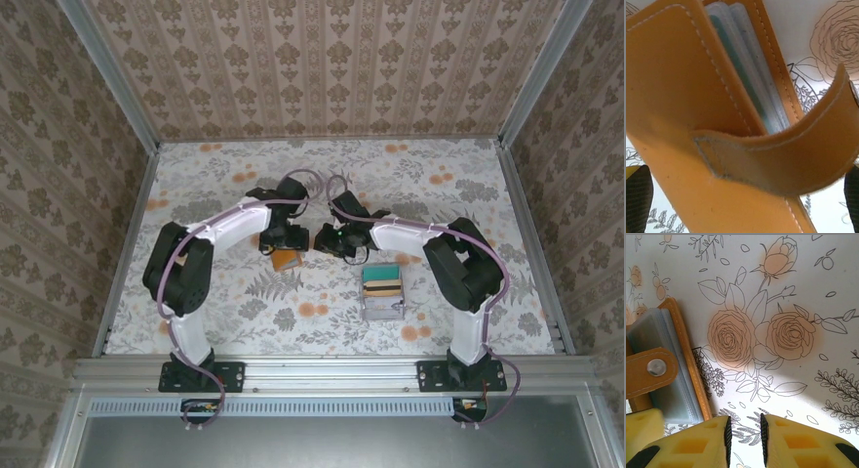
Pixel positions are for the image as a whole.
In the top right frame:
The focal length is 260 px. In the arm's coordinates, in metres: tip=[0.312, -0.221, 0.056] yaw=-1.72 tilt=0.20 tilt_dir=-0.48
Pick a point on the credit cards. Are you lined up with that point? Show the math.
Credit cards: at (751, 76)
Going straight down, the gripper lands at: (741, 127)
Offset right in the image ≈ 0.003 m
Offset up in the image ≈ 0.031 m
Image right, in the arm's axes = (cos(yaw), sin(yaw)) = (cos(-1.72), sin(-1.72)) = (-0.149, -0.989)
Image up, in the arm's axes = (-sin(yaw), cos(yaw)) = (0.989, -0.149)
Move = offset right × image right + offset up × image up = 0.003 × (-0.149, -0.989) + 0.031 × (0.989, -0.149) = (0.030, -0.008) m
Goal = tip + move = (0.312, -0.221) + (0.030, -0.008) = (0.342, -0.229) m
Length of the move = √(0.030² + (-0.008)²) = 0.031 m
Lined up (within 0.02 m)? 0.031 ≥ 0.02, so no
